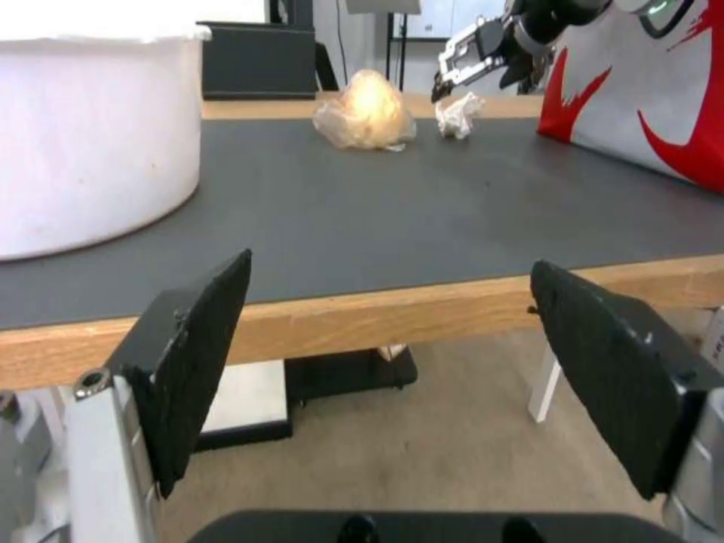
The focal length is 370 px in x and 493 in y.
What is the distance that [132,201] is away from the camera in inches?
9.03

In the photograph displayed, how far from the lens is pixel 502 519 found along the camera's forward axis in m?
0.051

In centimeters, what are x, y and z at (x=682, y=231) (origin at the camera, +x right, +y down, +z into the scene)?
(24.6, -2.2, 27.5)

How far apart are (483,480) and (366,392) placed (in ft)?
1.407

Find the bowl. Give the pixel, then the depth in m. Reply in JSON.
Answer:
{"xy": [90, 136], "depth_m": 0.198}

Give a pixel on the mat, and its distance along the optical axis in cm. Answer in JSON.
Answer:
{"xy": [377, 204], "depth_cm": 29.7}

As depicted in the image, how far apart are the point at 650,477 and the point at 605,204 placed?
11.43 inches

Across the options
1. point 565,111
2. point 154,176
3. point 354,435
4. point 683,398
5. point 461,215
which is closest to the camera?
point 683,398

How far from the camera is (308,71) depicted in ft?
2.196

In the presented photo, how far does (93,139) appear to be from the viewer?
0.654 feet

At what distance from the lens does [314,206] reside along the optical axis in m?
0.292

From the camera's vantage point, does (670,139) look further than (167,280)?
Yes

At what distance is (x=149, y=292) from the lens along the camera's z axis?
197 mm

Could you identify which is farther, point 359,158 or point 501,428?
point 501,428

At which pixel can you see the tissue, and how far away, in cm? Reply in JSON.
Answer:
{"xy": [461, 121], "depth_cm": 46.1}

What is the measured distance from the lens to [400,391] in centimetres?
129.1

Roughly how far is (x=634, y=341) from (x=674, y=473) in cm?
2.2

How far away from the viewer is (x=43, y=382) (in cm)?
18.0

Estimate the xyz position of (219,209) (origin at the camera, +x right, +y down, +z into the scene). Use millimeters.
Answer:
(-108, -35, 278)

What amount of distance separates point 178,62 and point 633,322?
255mm
